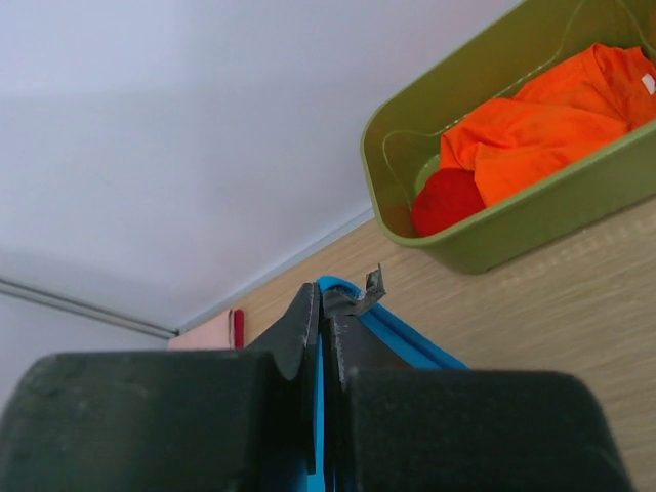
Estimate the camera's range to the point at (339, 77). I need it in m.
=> 0.572
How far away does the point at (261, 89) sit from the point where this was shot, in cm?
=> 57.1
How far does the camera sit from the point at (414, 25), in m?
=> 0.527
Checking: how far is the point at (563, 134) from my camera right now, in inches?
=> 20.1
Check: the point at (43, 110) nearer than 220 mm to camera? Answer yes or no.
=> no
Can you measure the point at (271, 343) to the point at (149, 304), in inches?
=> 39.2
